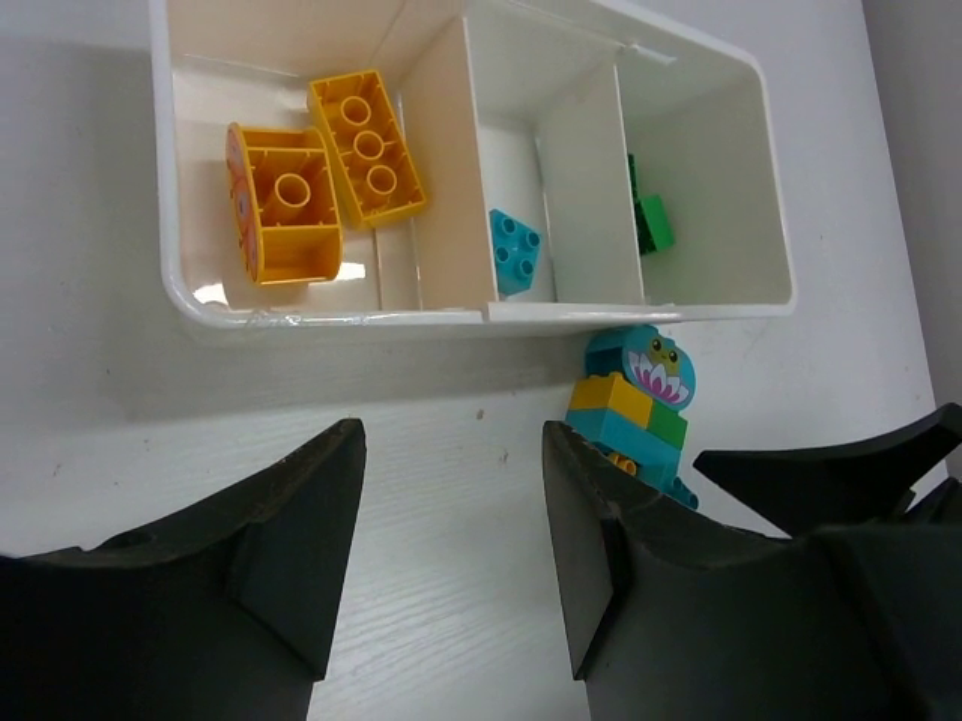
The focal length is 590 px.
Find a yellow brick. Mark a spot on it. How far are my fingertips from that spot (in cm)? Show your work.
Where the fingertips would meet: pixel (461, 433), depth ≈ 14.9 cm
Yellow brick: pixel (609, 391), depth ≈ 30.9 cm
Forward = object depth − fingertip depth = 30.9 − 14.9 = 16.0 cm
Right of the fingertips ≈ 7.2 cm
Down from the fingertips ≈ -0.5 cm
Total distance = √(forward² + right² + down²) = √(16.0² + 7.2² + (-0.5)²) = 17.6 cm
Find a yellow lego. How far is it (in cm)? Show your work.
Position in the image: (376, 176)
Opposite edges: (338, 77), (393, 221)
Apparent size = √((393 − 338)² + (221 − 77)²) = 154 px
Real size ≈ 6.5 cm
Distance from the camera = focal length × real size / apparent size = 590 × 6.5 / 154 = 24.9 cm
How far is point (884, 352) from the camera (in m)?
0.561
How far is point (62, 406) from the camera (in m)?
0.208
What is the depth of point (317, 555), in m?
0.105
